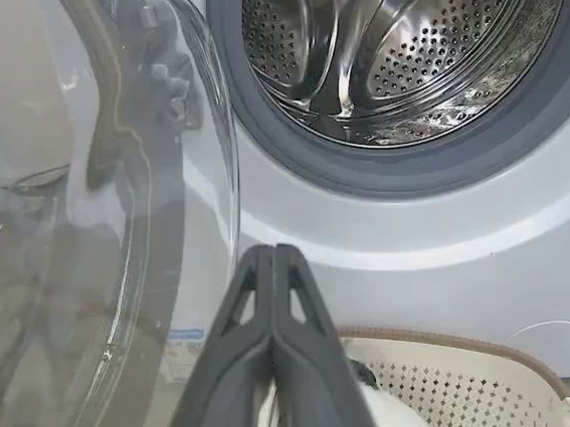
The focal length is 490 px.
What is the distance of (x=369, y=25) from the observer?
0.762 metres

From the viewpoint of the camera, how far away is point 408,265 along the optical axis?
20.79 inches

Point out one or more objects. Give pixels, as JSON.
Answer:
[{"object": "washing machine door", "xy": [45, 212]}]

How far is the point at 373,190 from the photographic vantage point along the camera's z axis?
494 mm

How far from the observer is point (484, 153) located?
0.467m

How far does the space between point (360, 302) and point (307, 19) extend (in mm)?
449

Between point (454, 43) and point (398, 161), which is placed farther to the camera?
point (454, 43)

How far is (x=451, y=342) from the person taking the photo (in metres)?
0.547

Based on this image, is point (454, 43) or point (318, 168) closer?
point (318, 168)

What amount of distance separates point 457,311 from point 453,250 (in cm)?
8.5

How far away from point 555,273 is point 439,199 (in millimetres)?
160

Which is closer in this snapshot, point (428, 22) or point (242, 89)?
point (242, 89)

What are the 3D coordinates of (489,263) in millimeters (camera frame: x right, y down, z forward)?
(216, 54, 519)

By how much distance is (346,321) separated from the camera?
570 millimetres

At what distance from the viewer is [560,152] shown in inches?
18.26

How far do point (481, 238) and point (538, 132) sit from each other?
0.124 metres

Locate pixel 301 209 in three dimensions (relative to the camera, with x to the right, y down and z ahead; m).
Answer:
(0.016, -0.004, 0.510)

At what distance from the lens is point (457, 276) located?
1.739ft
